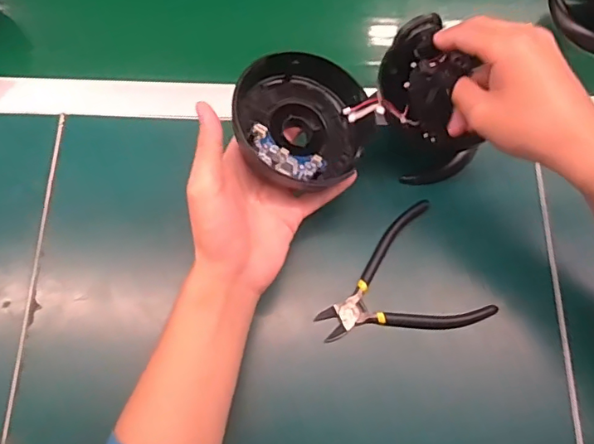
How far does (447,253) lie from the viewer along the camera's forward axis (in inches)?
19.45

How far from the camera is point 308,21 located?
917 millimetres

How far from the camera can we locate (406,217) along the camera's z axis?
479mm

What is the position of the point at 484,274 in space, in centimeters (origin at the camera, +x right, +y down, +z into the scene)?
(17.2, 4.8, 48.6)

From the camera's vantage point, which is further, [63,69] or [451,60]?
[63,69]

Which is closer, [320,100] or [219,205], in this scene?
[219,205]

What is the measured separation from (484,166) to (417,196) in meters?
0.07

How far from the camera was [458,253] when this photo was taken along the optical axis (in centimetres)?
49.4

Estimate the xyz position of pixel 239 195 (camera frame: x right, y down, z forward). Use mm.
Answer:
(-44, -20, 399)

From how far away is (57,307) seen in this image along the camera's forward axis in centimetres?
46.4

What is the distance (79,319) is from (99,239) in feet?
0.24

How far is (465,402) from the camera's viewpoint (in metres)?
0.46

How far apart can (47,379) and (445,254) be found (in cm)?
36.7

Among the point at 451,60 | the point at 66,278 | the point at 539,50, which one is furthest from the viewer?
the point at 66,278

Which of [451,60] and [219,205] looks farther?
[451,60]

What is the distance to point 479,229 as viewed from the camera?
494mm

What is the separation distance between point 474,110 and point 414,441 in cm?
28.2

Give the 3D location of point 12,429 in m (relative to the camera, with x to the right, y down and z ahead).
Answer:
(-0.229, 0.167, 0.425)

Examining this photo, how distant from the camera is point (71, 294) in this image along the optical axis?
47.0 cm

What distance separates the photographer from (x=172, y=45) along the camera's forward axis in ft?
2.90

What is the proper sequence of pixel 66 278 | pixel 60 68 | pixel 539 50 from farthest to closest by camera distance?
pixel 60 68, pixel 66 278, pixel 539 50

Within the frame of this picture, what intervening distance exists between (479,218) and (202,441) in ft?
1.02

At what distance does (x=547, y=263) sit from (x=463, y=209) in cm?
8.8
